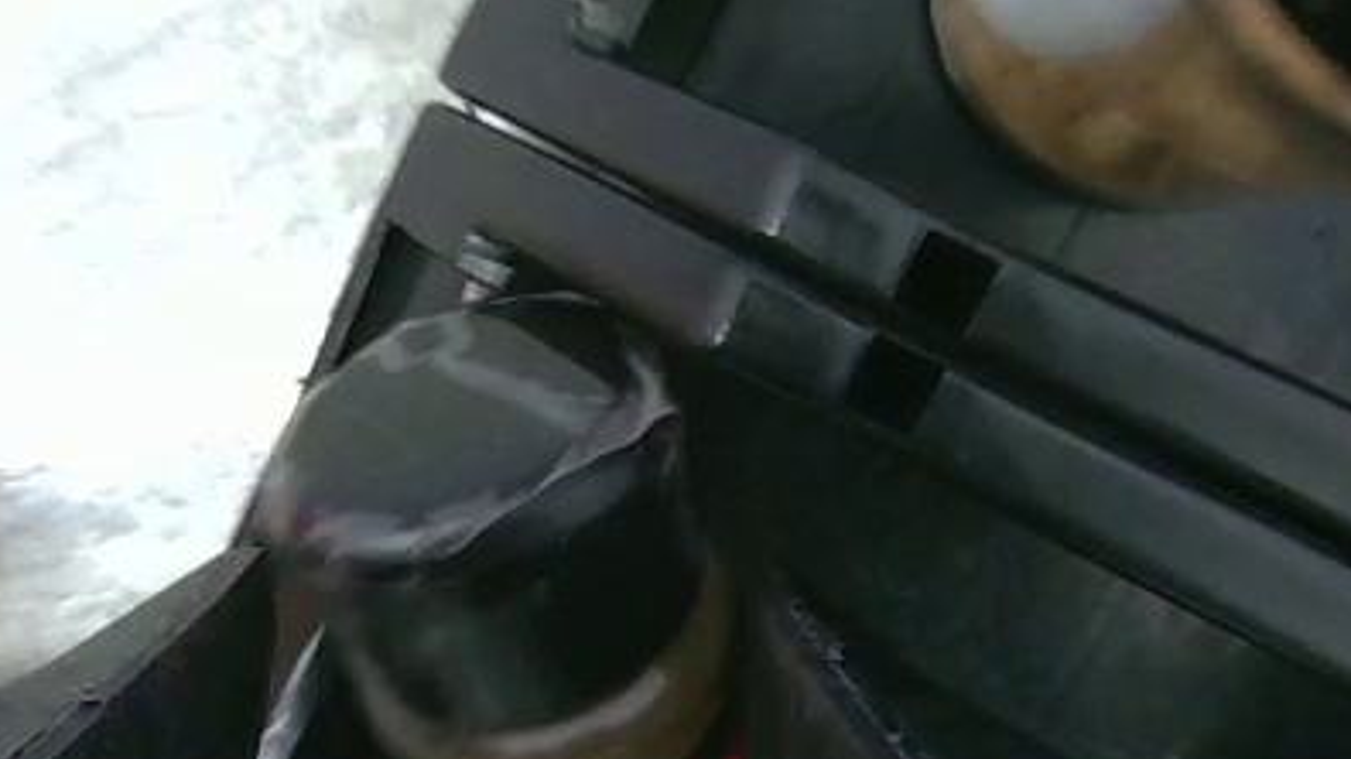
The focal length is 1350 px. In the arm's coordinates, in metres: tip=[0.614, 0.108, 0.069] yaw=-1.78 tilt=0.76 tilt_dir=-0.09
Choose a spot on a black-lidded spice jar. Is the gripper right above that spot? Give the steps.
Black-lidded spice jar: at (473, 487)
Where the gripper would land: (494, 587)
Error right in the picture ≈ 0.004 m
Error up in the picture ≈ 0.017 m
Picture right, in the arm's axes = (cos(yaw), sin(yaw)) = (cos(-1.78), sin(-1.78)) = (-0.208, -0.978)
Picture up, in the arm's axes = (-sin(yaw), cos(yaw)) = (0.978, -0.208)
Move = error right · picture right + error up · picture up = 0.004 · (-0.208, -0.978) + 0.017 · (0.978, -0.208) = (0.016, -0.007) m
New position = tip + move = (0.614, 0.108) + (0.016, -0.007) = (0.630, 0.101) m
Length of the move = √(0.016² + (-0.007)²) = 0.017 m
Lined up (within 0.02 m)? 0.017 < 0.02, so yes
